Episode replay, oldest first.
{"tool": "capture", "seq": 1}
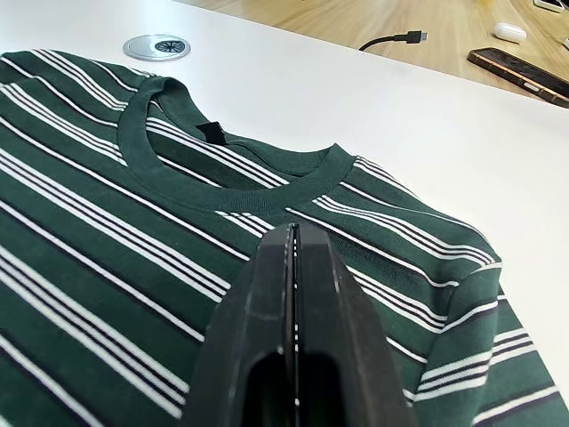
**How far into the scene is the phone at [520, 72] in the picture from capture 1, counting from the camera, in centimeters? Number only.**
34.4

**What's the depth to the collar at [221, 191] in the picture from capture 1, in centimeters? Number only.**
15.7

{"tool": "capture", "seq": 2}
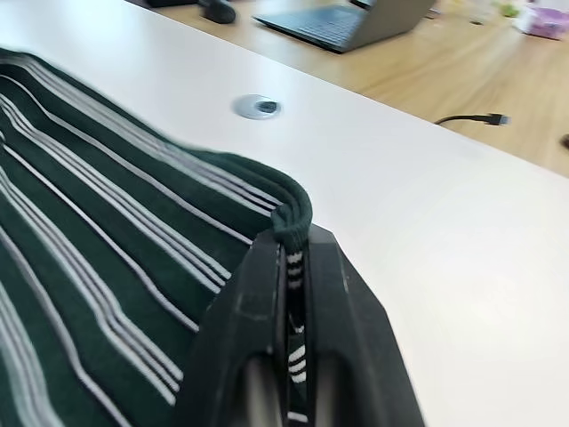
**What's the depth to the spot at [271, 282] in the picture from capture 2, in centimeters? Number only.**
6.5

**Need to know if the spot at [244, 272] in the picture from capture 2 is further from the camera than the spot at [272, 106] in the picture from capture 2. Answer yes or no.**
No.

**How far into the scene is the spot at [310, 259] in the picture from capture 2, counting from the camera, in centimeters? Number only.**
7.1

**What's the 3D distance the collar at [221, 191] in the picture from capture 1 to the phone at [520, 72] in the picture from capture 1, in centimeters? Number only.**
42.8

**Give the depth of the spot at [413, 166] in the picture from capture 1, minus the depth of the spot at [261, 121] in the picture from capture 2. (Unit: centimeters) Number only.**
-10.3

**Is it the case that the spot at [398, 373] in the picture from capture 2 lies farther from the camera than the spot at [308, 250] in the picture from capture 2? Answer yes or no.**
No.

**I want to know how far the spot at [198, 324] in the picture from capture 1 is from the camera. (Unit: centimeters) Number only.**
11.4

